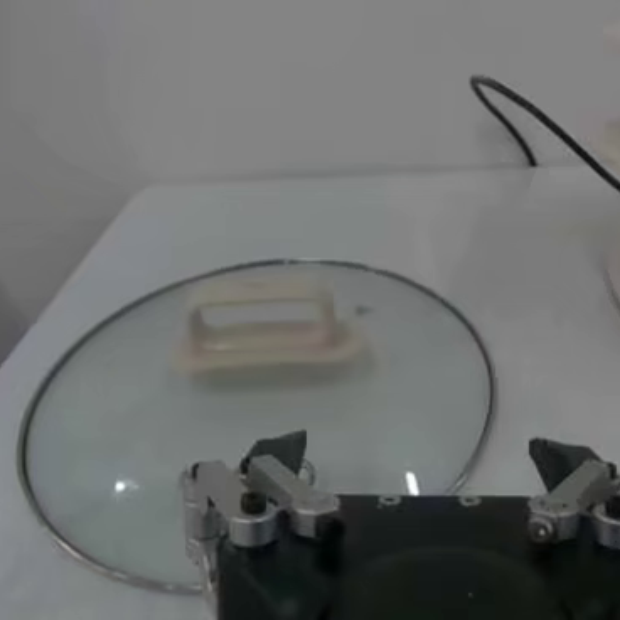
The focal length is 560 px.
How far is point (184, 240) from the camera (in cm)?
50.5
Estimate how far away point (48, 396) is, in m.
0.337
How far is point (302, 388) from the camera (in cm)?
34.0
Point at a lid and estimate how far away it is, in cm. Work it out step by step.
Position in the image: (277, 347)
Endpoints: (29, 497), (470, 326)
Size in pixels = √((470 - 29)² + (497 - 326)²) = 473 px
True size ≈ 27.6 cm
Depth = focal length · true size / size in pixels = 560 · 27.6 / 473 = 32.7 cm
